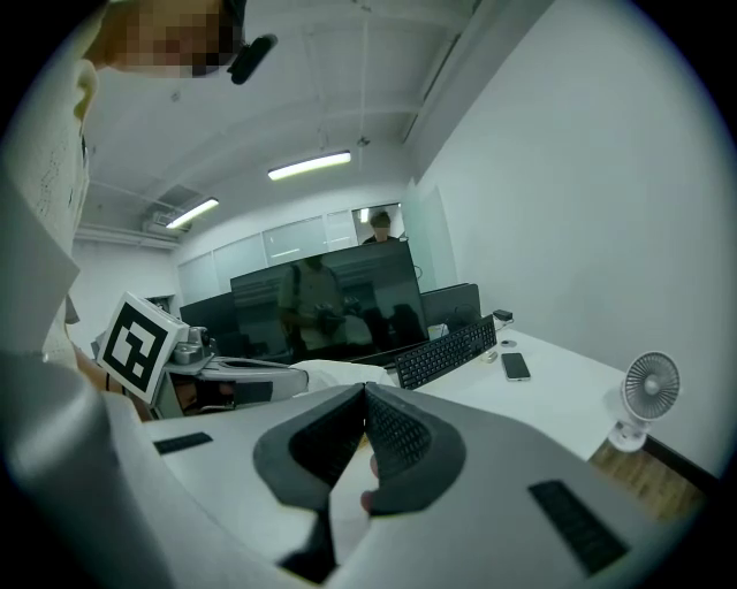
How far off is the point at (270, 230) from whoever took this picture? Round it. Reply in plain English.
9 feet.

How far off is the point at (443, 220) from whoever took this picture? Round it. Reply in plain English.
7 feet.

How far off is the point at (513, 305) from whoever took this picture? Round it. Reply in plain English.
4 feet.

How far off is the point at (370, 186) from whoever took this picture? Round it. Reply in plain English.
9 feet.

How far off is the point at (413, 203) from whoever took this picture? Round it. Reply in plain English.
8 feet.

How far off is the point at (243, 207) from whoever took this picture? Round it. Reply in plain English.
8 feet.

Let me check the distance from the point at (413, 203) to the point at (513, 305). Round it. Reply in plain English.
6 feet

